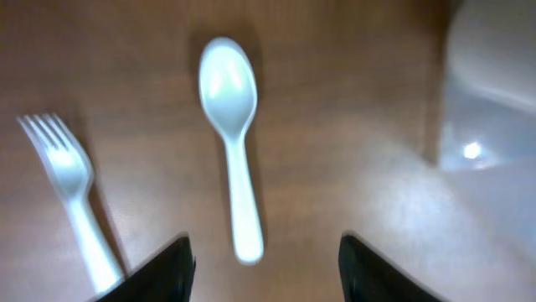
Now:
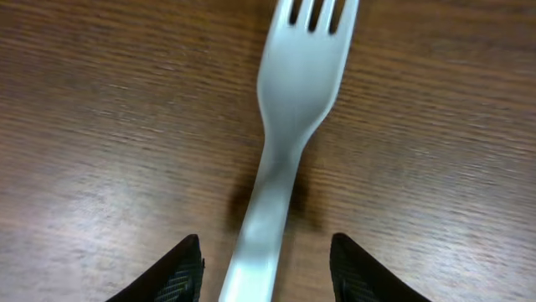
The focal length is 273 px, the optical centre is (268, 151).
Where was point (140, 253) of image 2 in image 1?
[61, 257]
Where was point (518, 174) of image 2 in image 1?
[202, 175]
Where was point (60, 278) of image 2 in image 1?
[28, 281]
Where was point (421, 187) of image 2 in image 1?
[166, 192]
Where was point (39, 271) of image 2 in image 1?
[16, 280]
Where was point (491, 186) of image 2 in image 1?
[195, 183]
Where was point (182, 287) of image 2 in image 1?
on the gripper
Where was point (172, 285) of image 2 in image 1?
on the gripper
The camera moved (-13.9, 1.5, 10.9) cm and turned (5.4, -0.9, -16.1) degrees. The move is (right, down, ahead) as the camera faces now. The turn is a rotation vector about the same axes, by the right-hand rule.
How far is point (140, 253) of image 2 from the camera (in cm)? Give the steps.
Same point in image 1: (61, 257)
Lens distortion: small
Without the rotation = (61, 257) rotated by (-5.4, 0.9, 16.1) degrees = (36, 222)
Disparity in x = 36 - 140 = -104 px
Pixels from centre = 36 - 268 = -232 px
Depth = (focal length × move right - pixels from centre × move ahead) / disparity = (273 × (-13.9) - (-232) × 10.9) / (-104) = (-3794.7 - (-2528.8)) / (-104) = -1265.9 / (-104) = 12.2 cm
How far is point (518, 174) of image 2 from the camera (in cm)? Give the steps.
Same point in image 1: (202, 175)
Lens distortion: small
Without the rotation = (202, 175) rotated by (-5.4, 0.9, 16.1) degrees = (198, 182)
Disparity in x = 198 - 518 = -320 px
Pixels from centre = 198 - 268 = -70 px
Depth = (focal length × move right - pixels from centre × move ahead) / disparity = (273 × (-13.9) - (-70) × 10.9) / (-320) = (-3794.7 - (-763)) / (-320) = -3031.7 / (-320) = 9.5 cm
